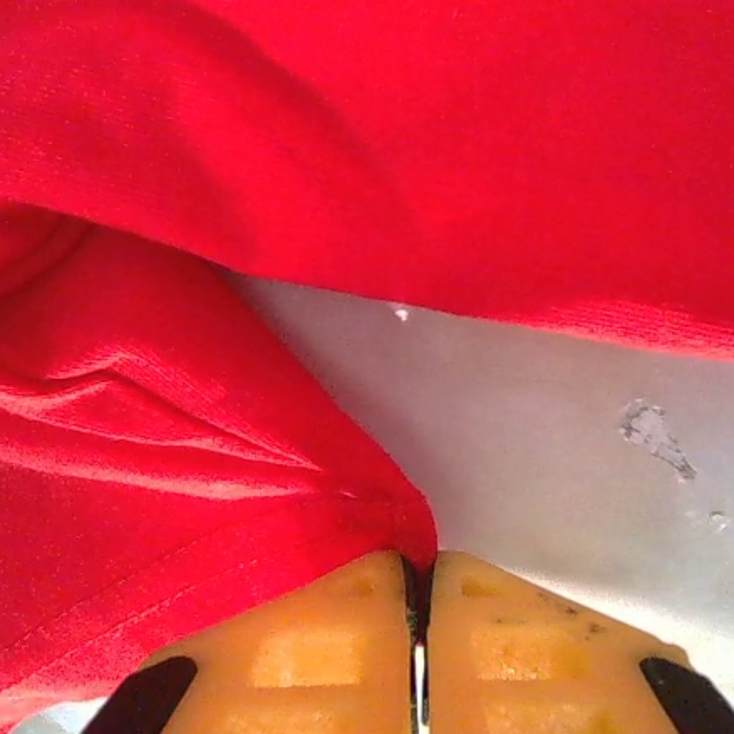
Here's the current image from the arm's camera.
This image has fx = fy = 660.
Move the jaws to point at the red cloth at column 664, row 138: how far each way?
Options: right by 1.1 in, then up by 2.4 in | right by 1.1 in, then down by 2.4 in | left by 1.1 in, then down by 2.4 in | left by 1.1 in, then up by 2.4 in
right by 1.1 in, then up by 2.4 in
Forward gap along the gripper's axis between gripper tips and the red cloth?
0.3 in.
